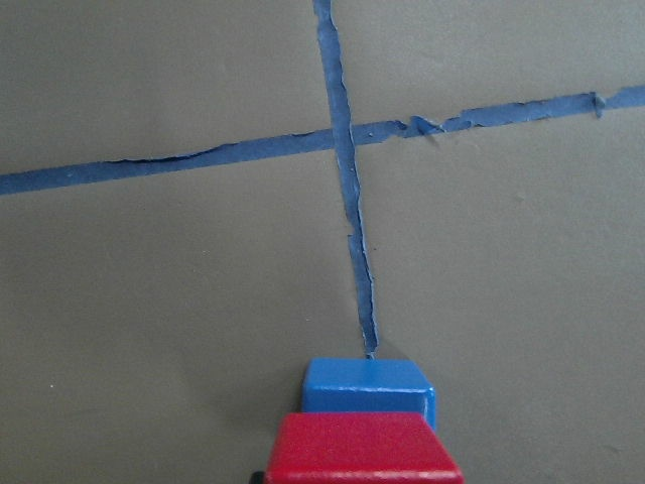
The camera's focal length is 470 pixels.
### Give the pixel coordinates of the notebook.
No notebook visible

### Where in the image do you see a blue block, and how far from the camera (in centimetres)?
(368, 387), 17.8 centimetres

### Give the pixel coordinates of a red block.
(358, 448)

